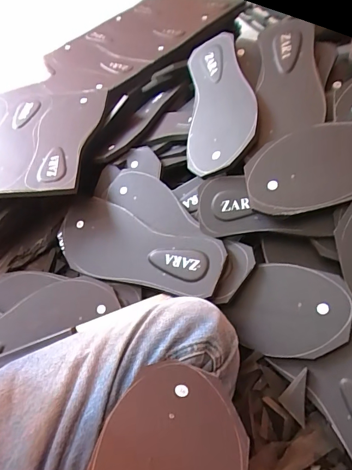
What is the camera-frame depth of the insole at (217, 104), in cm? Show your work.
Edge pixels: (223, 32), (222, 169)
True span across the view ~ 18.6 cm
Span in the image = sqrt((223 - 222)**2 + (169 - 32)**2) = 137 px
Focal length ~ 370 px
Distance = focal length * true span / span in the image = 370 * 18.6 / 137 = 50.2 cm
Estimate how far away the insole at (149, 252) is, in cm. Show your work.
Edge pixels: (61, 224), (219, 279)
True span across the view ~ 22.1 cm
Span in the image = sqrt((219 - 61)**2 + (279 - 224)**2) = 167 px
Distance = focal length * true span / span in the image = 370 * 22.1 / 167 = 49.0 cm
